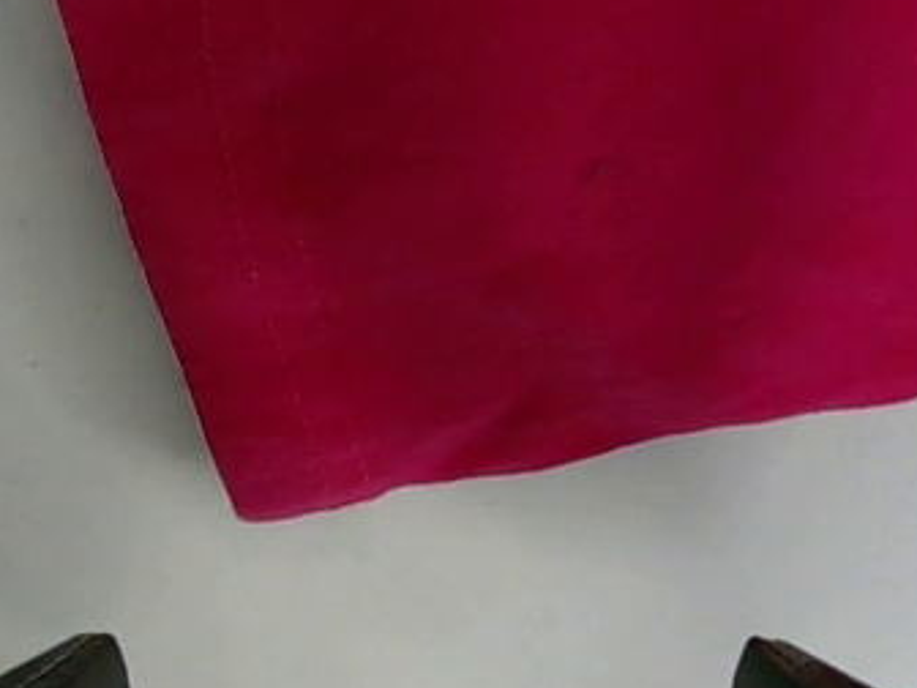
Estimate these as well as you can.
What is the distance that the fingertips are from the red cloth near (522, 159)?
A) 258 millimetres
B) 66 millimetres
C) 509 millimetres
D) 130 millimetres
B
